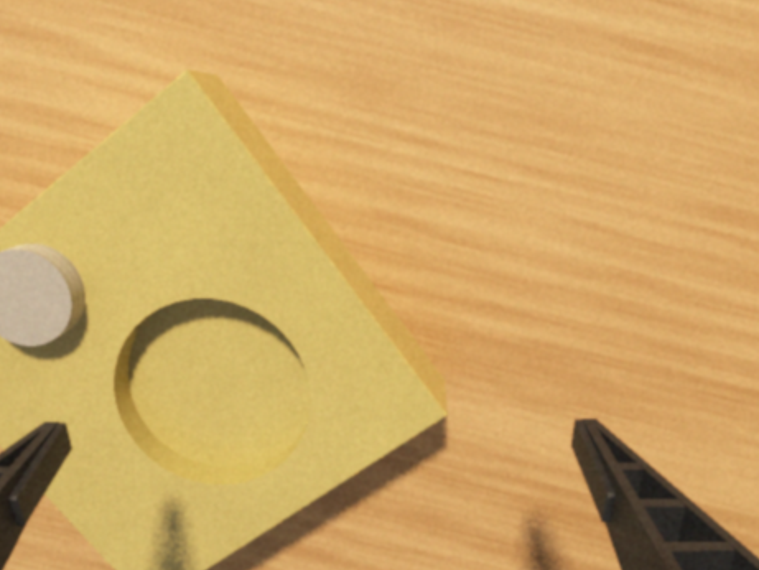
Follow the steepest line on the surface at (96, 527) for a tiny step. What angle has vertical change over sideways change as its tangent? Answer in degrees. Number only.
0
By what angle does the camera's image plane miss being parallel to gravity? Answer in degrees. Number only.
77
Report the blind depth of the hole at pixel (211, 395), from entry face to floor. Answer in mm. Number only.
10
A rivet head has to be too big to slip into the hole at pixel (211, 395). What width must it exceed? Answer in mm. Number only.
52
